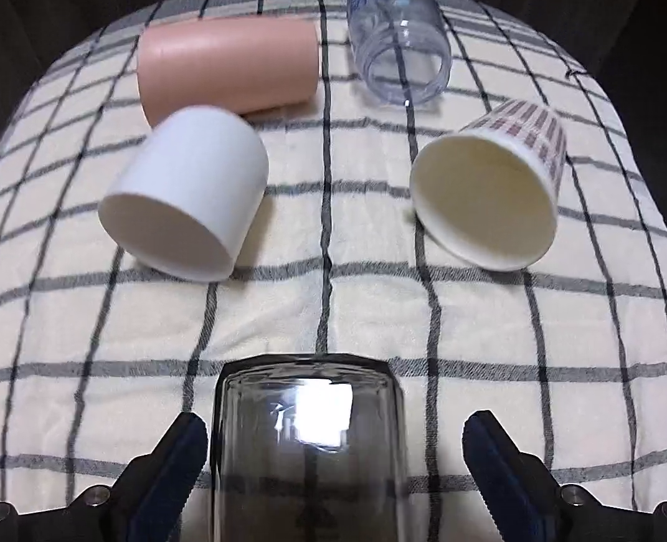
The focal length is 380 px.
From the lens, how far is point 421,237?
0.655 ft

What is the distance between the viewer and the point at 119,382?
0.158 m

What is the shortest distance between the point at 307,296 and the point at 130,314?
0.299 ft

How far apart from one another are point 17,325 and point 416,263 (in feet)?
0.761

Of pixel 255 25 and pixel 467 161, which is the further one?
pixel 255 25

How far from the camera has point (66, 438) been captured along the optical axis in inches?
5.63

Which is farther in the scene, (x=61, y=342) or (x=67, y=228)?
(x=67, y=228)

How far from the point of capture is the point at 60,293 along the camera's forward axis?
0.179 metres

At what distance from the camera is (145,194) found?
0.417ft

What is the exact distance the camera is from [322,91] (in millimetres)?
252

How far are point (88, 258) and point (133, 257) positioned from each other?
32mm

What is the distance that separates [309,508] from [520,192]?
159mm

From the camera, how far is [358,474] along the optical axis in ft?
0.467

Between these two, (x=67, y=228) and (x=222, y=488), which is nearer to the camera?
(x=222, y=488)

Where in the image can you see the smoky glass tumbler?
(310, 503)

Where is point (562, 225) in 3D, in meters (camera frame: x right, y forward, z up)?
(0.141, 0.207, 0.032)

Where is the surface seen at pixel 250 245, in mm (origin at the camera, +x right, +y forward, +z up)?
(-42, 194, 14)

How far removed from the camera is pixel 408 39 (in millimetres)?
206
